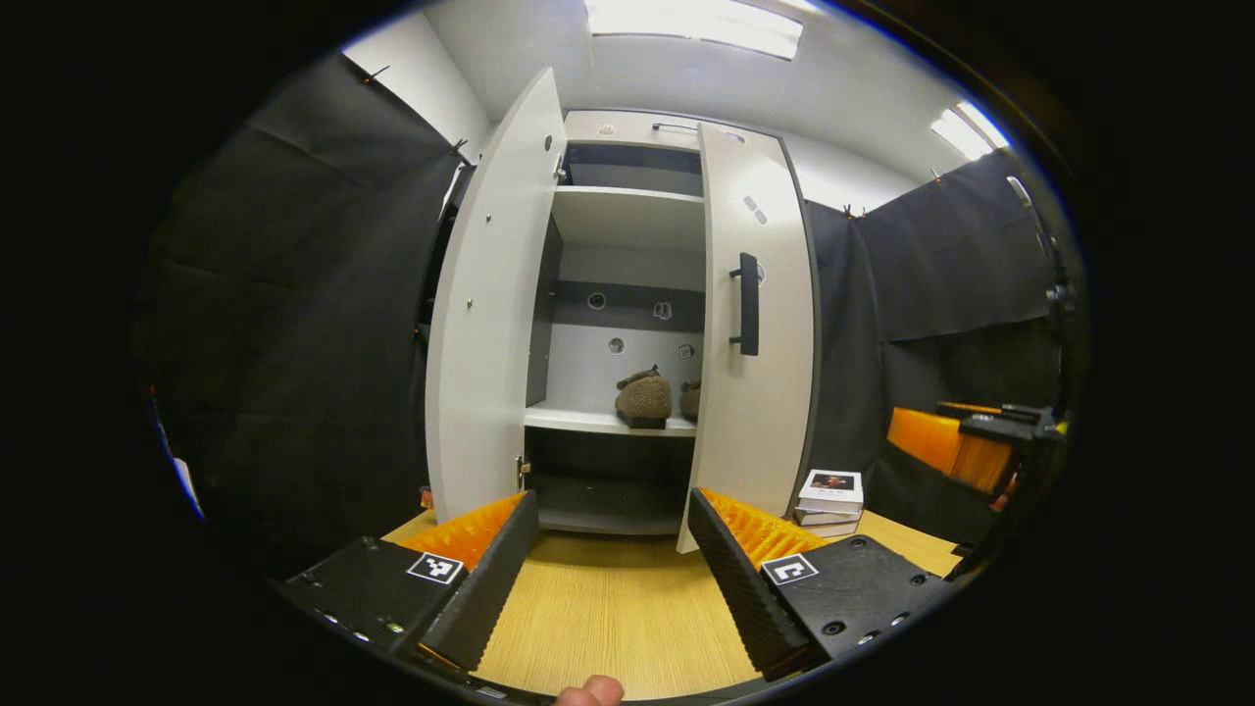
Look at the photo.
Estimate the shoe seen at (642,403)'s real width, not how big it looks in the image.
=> About 7.7 cm
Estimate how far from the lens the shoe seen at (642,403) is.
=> About 42.2 cm
